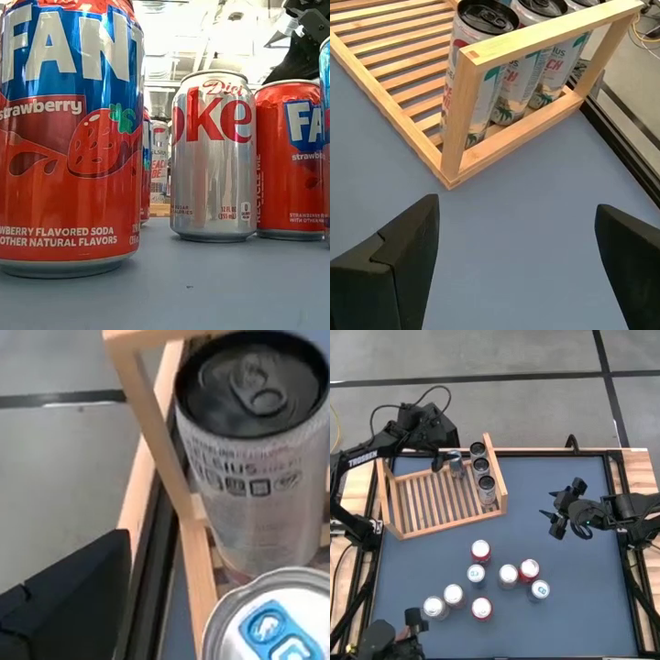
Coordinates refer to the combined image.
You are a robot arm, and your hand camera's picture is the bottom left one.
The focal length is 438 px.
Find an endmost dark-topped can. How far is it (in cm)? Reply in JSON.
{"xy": [251, 440], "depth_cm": 14.2}
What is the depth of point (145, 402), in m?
0.189
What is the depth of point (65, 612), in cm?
6.8
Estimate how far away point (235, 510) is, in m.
0.175
